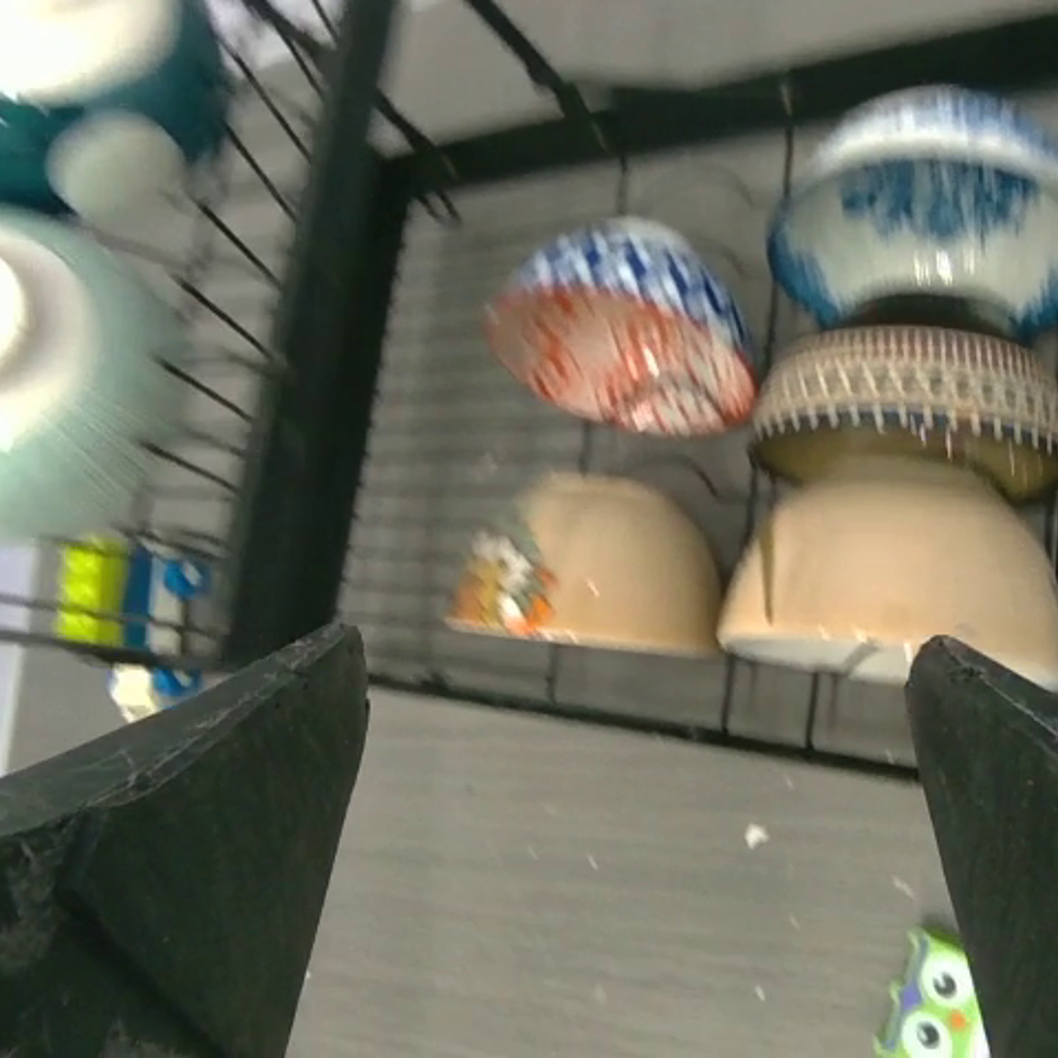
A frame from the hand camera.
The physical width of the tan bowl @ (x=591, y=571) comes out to 9.4 cm.
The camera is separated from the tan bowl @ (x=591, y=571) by 33.9 cm.
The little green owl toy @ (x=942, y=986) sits 34.3 cm from the camera.
